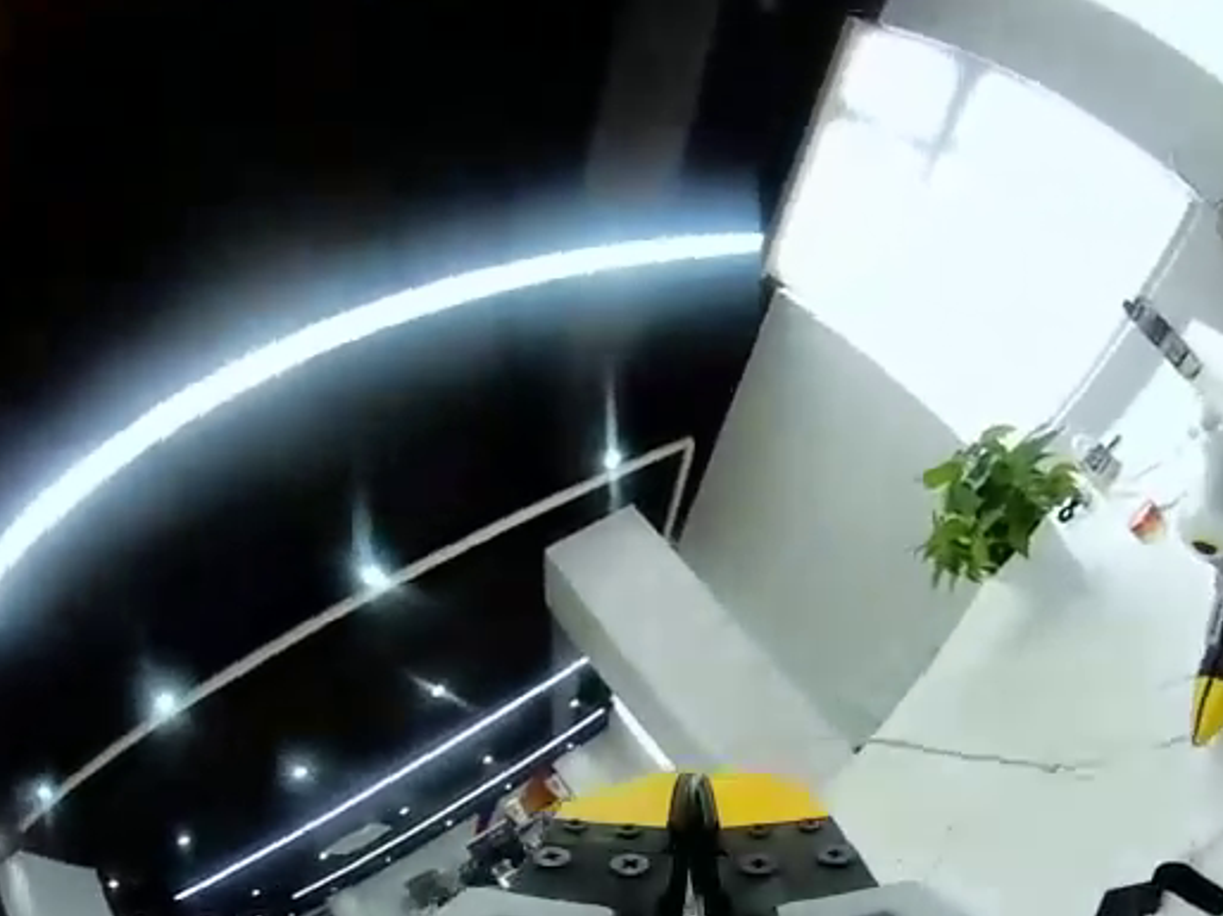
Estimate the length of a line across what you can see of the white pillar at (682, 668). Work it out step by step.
True size ~ 81.6 cm
Edge pixels: (636, 712), (734, 622)
Size in pixels = sqrt((734 - 636)**2 + (712 - 622)**2) = 133 px
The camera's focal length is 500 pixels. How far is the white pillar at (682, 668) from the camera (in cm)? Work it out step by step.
Depth = focal length * true size / size in pixels = 500 * 81.6 / 133 = 306.8 cm
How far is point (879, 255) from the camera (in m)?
2.108
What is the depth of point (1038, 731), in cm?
45.8
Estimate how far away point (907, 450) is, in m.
2.413
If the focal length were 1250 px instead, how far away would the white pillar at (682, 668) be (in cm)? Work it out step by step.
Depth = focal length * true size / size in pixels = 1250 * 81.6 / 133 = 766.9 cm
